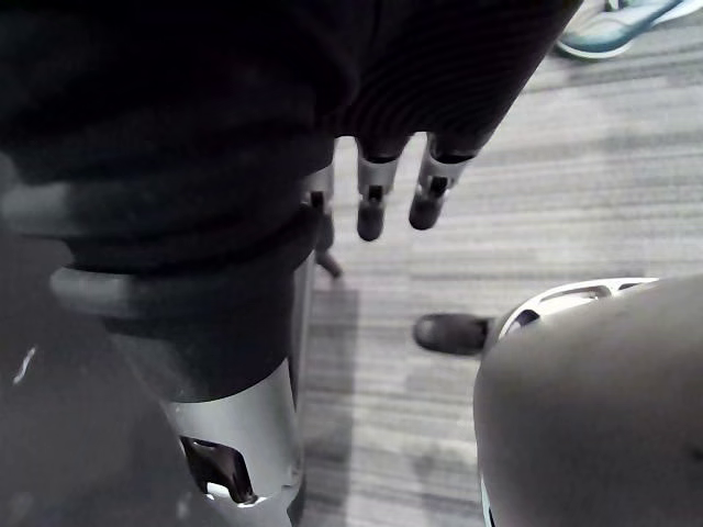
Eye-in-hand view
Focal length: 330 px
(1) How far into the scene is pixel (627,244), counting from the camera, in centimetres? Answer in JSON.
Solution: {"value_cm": 52.0}
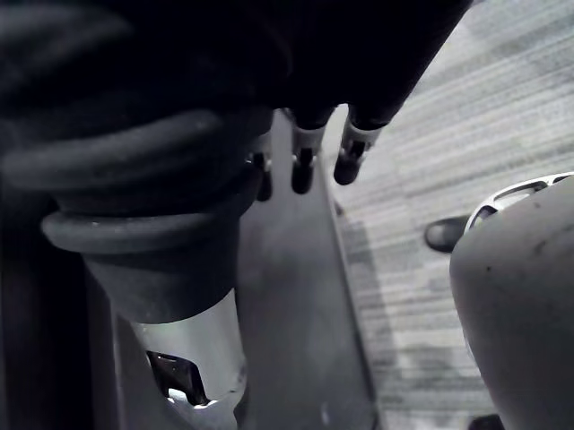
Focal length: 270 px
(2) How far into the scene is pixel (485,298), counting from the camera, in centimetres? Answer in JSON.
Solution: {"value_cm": 13.4}
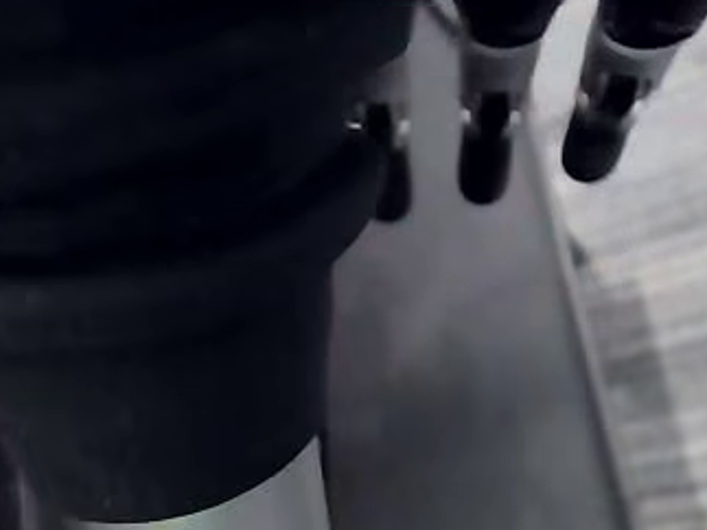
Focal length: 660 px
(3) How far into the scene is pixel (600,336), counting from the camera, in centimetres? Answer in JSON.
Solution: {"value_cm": 60.7}
